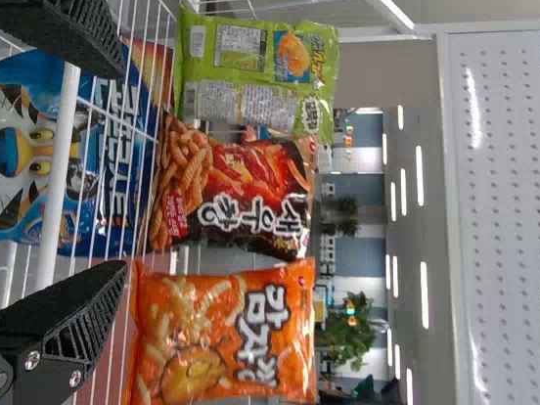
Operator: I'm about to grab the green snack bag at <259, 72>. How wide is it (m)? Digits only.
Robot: 0.134
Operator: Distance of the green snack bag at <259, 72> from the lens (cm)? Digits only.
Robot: 49.0
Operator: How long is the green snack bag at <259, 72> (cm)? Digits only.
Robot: 21.3
